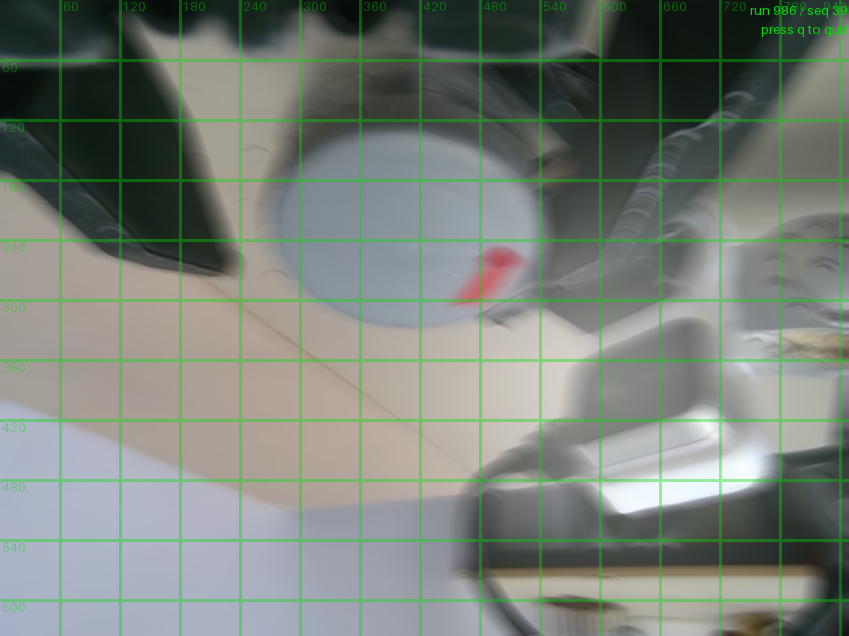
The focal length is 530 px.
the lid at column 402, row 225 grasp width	5cm
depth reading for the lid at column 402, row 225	9cm
